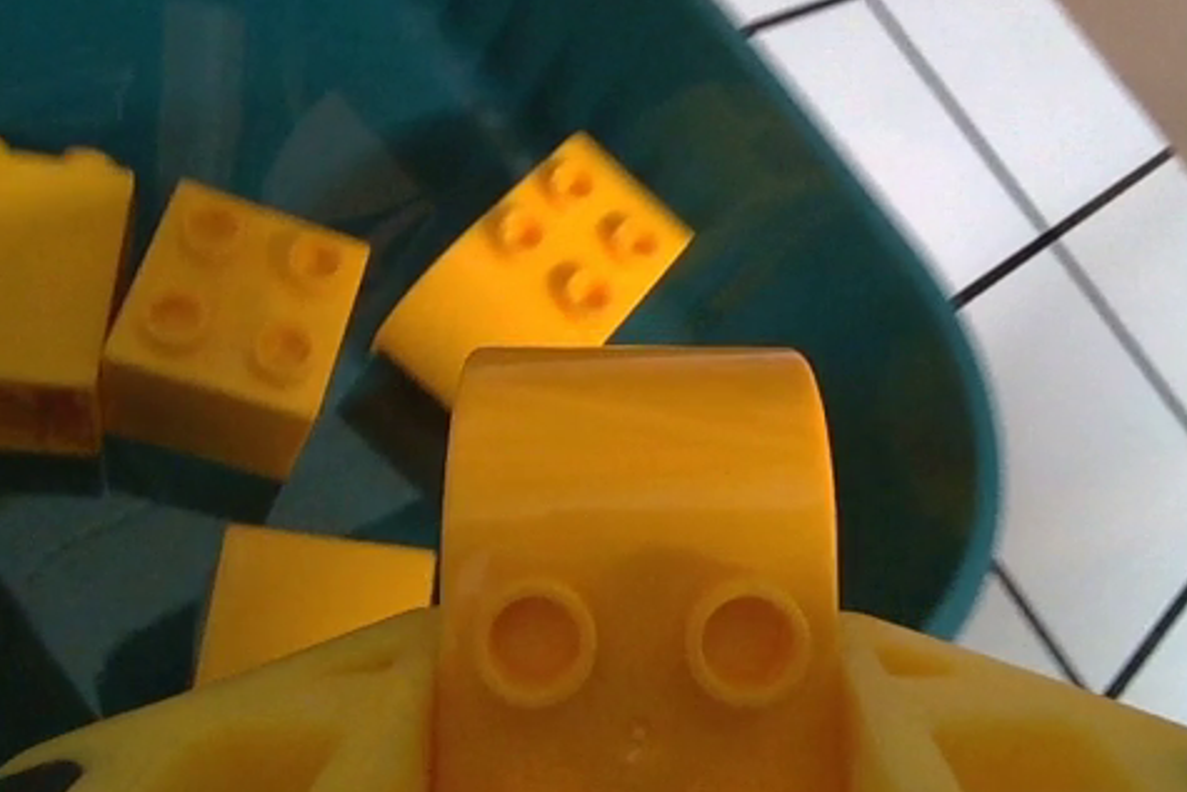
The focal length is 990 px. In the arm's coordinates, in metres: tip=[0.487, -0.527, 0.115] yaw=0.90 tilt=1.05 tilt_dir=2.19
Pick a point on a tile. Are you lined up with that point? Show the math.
Tile: at (1055, 113)
Where the gripper would land if lowered straight down: (634, 660)
Gap right in the image ≈ 0.206 m
Gap up in the image ≈ 0.210 m
Image right, in the arm's axes = (cos(yaw), sin(yaw)) = (cos(0.90), sin(0.90)) = (0.622, 0.783)
Image up, in the arm's axes = (-sin(yaw), cos(yaw)) = (-0.783, 0.622)
Move = gap right × image right + gap up × image up = 0.206 × (0.622, 0.783) + 0.210 × (-0.783, 0.622) = (-0.036, 0.292) m
New position = tip + move = (0.487, -0.527) + (-0.036, 0.292) = (0.451, -0.235) m
Length of the move = √((-0.036)² + 0.292²) = 0.294 m
Lined up (within 0.02 m)? 0.294 ≥ 0.02, so no
